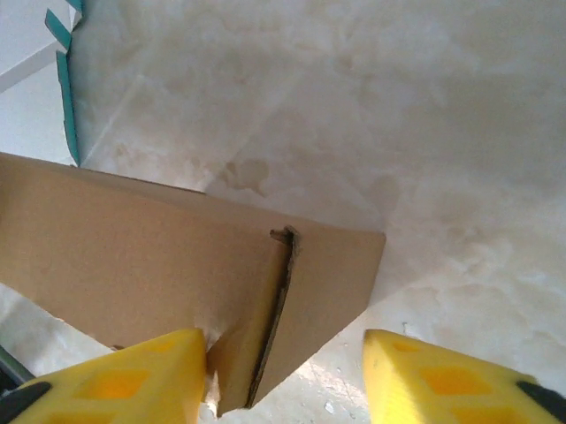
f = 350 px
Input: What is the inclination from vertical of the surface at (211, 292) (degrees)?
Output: 85 deg
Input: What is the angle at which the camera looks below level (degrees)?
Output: 65 deg
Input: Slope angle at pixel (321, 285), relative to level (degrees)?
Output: 90 deg
